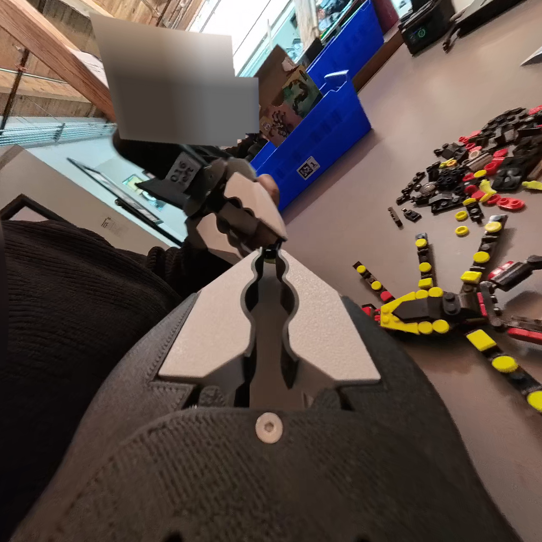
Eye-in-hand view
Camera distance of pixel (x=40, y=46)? 54.3in.
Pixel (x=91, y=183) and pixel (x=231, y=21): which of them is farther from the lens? Pixel (x=231, y=21).
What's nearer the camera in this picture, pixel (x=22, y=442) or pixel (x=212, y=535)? Pixel (x=212, y=535).
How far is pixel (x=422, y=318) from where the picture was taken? 5.7in.
